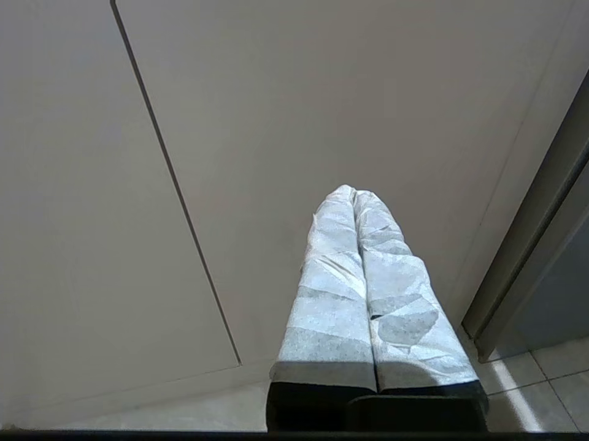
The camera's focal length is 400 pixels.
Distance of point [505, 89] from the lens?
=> I'd say 48.9 centimeters.
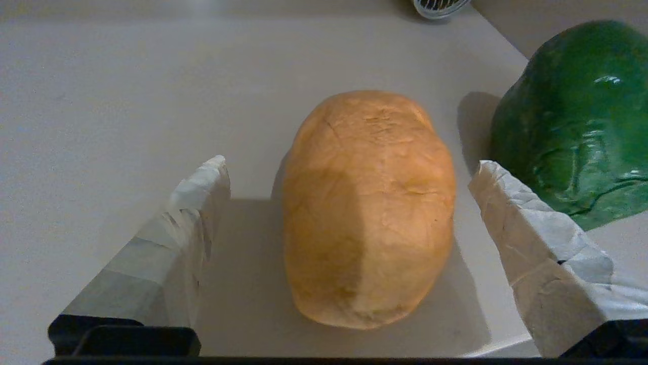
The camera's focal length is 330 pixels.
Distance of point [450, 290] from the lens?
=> I'd say 15.0 centimeters.
